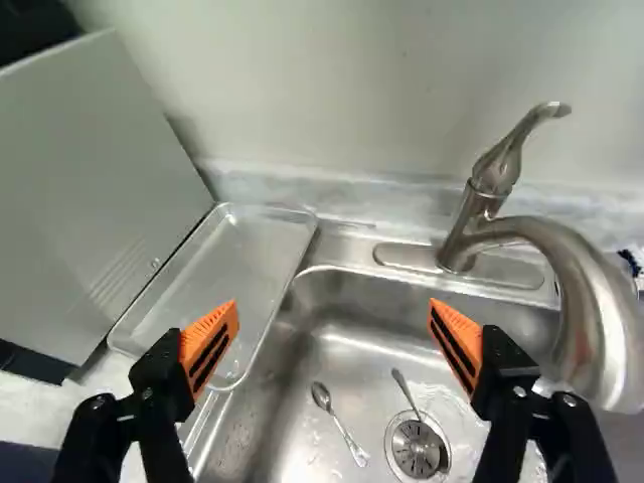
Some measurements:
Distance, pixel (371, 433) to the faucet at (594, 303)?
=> around 43.2 cm
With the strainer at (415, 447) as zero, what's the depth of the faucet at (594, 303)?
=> around -27.8 cm
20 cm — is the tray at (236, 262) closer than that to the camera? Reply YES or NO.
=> NO
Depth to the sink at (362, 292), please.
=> around 44.3 cm
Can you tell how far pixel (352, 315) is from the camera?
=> around 50.4 cm
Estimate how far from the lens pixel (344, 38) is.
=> around 29.6 cm
